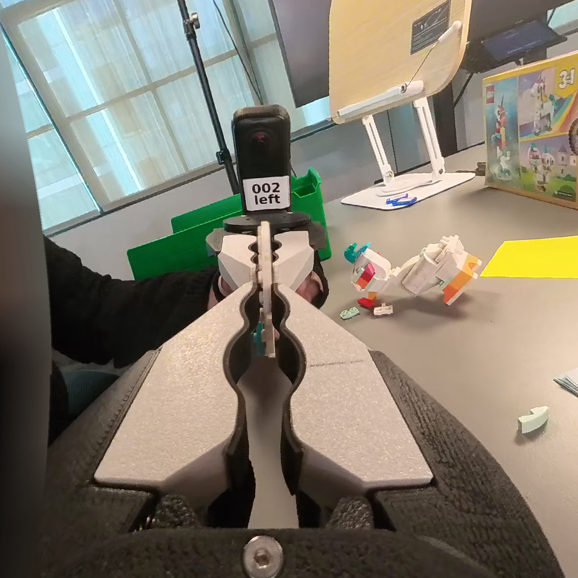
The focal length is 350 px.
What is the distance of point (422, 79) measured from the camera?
0.554 metres

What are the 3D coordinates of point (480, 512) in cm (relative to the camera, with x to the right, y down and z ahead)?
(3.2, 3.8, 5.9)

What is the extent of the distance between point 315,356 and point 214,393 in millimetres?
29

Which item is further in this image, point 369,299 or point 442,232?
point 442,232

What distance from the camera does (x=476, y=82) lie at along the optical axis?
2555 millimetres

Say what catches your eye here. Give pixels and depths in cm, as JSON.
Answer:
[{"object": "part-built white bird model", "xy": [413, 270], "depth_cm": 30.5}]

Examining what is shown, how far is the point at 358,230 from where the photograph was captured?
570 millimetres

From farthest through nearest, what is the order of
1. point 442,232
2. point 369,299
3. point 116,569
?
1. point 442,232
2. point 369,299
3. point 116,569

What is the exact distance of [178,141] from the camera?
2.813m

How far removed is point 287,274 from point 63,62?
3.267 metres

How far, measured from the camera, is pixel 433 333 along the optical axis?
10.78 inches

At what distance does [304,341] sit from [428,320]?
221 millimetres

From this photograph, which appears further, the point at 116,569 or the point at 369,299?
the point at 369,299

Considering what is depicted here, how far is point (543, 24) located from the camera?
1498 millimetres

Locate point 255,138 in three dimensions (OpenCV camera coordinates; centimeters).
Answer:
(-2.7, -11.3, 27.7)

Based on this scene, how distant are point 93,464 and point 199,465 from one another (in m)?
0.020

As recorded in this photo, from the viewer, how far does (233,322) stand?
0.106 metres

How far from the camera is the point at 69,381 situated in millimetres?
416
